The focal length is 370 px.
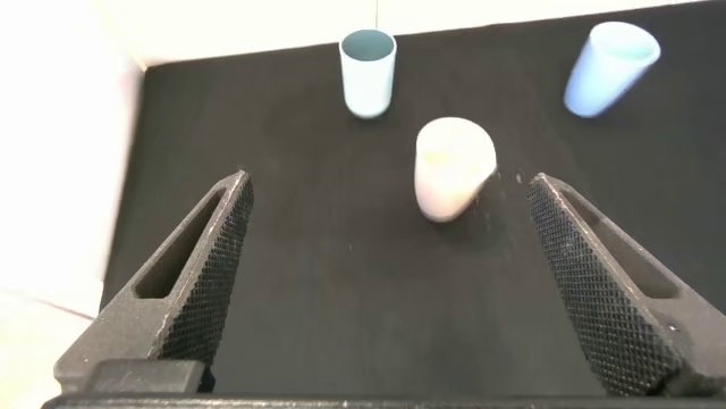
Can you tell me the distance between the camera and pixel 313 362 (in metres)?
0.36

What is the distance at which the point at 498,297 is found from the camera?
0.39 m

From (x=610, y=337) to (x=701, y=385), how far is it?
0.02 m

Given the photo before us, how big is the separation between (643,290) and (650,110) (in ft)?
1.93

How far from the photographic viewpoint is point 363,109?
50.9cm

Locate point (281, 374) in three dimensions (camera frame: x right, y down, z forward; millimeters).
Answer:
(-73, 168, 359)

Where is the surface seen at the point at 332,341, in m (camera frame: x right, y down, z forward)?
(-0.023, 0.141, 0.373)

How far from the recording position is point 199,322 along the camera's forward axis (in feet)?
0.27

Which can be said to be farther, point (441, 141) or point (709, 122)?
point (709, 122)

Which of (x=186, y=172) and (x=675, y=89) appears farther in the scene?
(x=675, y=89)

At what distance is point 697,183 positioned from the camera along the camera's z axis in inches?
18.02

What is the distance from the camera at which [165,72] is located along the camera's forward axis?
0.60 meters

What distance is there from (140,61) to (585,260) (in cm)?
69.9

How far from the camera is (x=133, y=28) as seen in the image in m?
0.56

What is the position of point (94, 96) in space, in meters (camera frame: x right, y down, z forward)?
(-0.339, -0.139, 0.471)

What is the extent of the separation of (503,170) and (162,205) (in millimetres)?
439

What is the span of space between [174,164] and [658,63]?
75.1 centimetres

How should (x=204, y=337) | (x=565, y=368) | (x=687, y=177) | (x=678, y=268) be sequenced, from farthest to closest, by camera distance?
(x=687, y=177)
(x=678, y=268)
(x=565, y=368)
(x=204, y=337)

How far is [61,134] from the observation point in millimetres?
404

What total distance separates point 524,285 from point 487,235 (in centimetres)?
6.7

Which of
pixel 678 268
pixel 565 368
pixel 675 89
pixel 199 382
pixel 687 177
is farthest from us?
pixel 675 89

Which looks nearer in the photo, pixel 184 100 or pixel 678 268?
pixel 678 268

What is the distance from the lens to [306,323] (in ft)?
1.26
